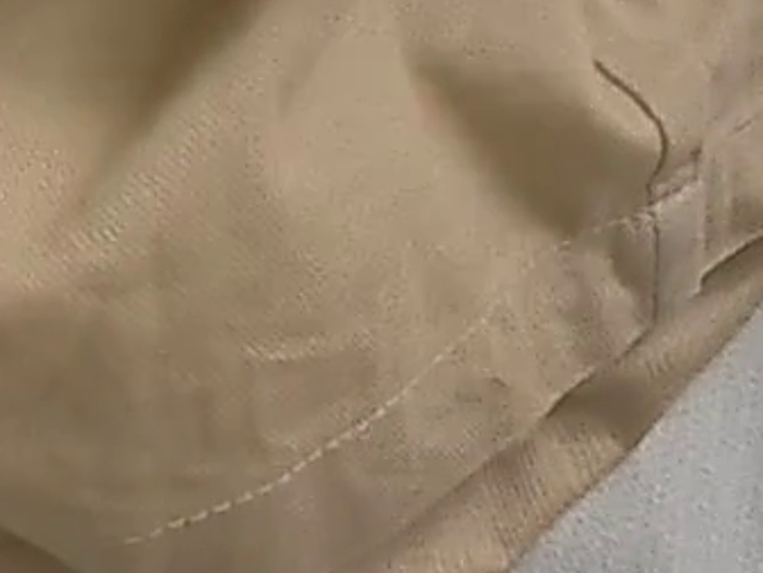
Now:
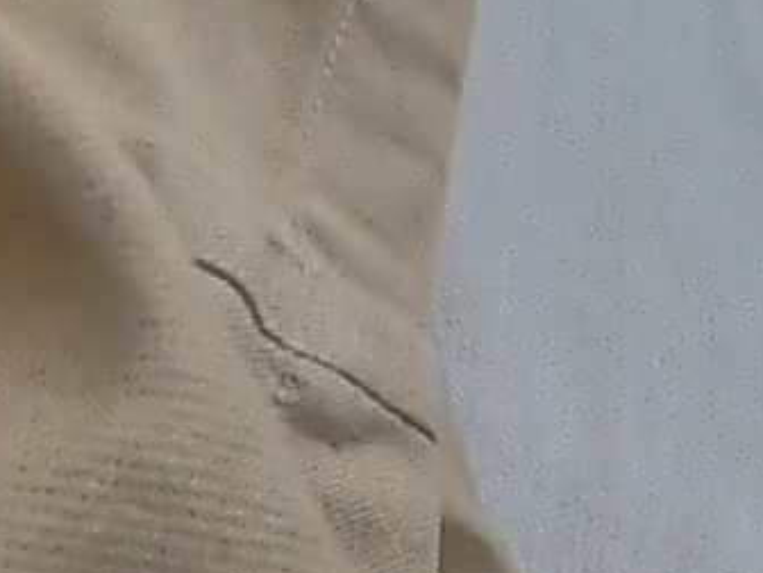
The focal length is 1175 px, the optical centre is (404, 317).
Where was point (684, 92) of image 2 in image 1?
out of view
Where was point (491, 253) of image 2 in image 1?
out of view
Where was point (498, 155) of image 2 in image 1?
out of view
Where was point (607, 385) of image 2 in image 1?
out of view
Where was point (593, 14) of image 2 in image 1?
out of view
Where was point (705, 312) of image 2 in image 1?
out of view
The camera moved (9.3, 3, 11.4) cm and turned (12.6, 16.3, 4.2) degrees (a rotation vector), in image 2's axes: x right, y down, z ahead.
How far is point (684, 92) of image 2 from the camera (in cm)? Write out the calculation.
Match in image 1: out of view, so can't triangulate
Depth ≈ 26.3 cm
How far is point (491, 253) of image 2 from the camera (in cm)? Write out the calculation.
Match in image 1: out of view, so can't triangulate
Depth ≈ 20.3 cm
